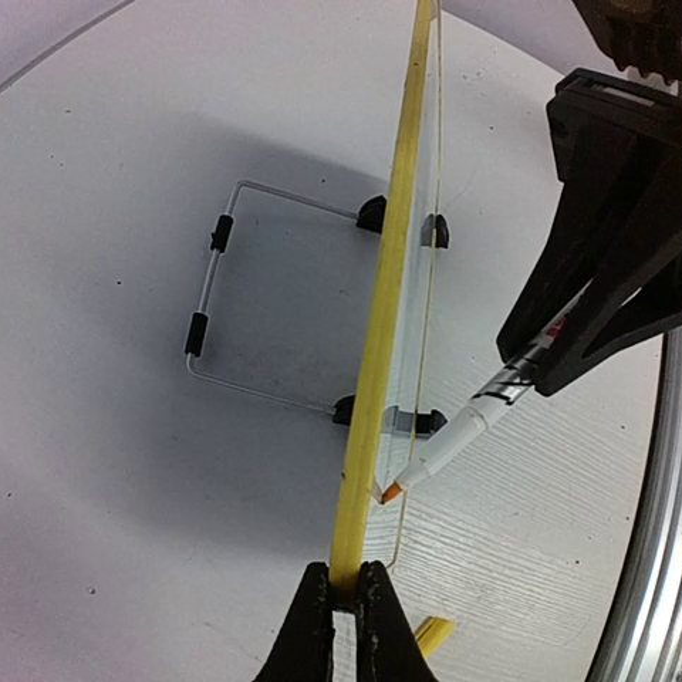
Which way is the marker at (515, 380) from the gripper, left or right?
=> right
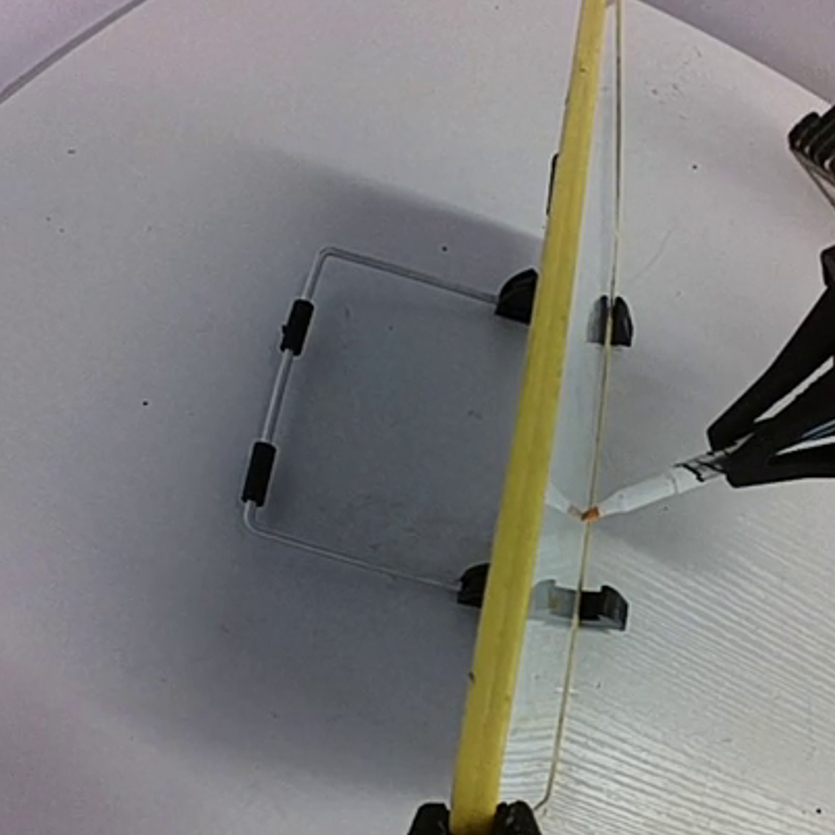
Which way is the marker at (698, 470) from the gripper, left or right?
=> right
